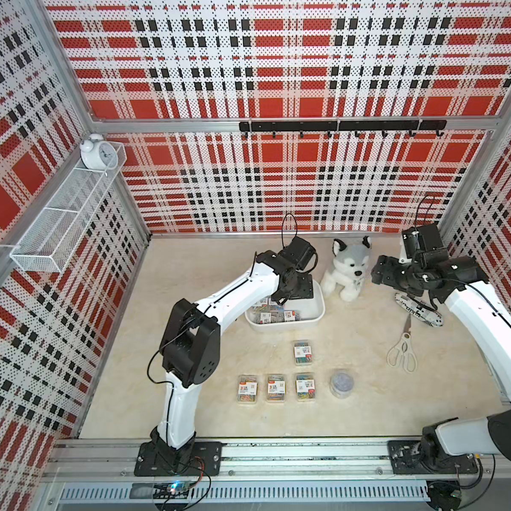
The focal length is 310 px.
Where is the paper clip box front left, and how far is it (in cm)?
(276, 383), 84.6 cm
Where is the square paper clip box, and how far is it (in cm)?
(305, 384), 84.4 cm
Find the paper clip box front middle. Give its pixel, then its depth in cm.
(248, 383), 84.7 cm
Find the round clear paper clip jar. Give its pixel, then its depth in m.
(341, 383), 0.842 m
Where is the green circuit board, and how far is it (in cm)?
(180, 488), 70.2 cm
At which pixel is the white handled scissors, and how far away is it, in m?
(404, 351), 0.923 m
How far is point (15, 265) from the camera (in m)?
0.632
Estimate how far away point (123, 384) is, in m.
0.872
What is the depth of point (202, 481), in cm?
72.0
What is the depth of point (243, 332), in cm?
96.1
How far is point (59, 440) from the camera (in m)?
0.787
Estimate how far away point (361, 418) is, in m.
0.820
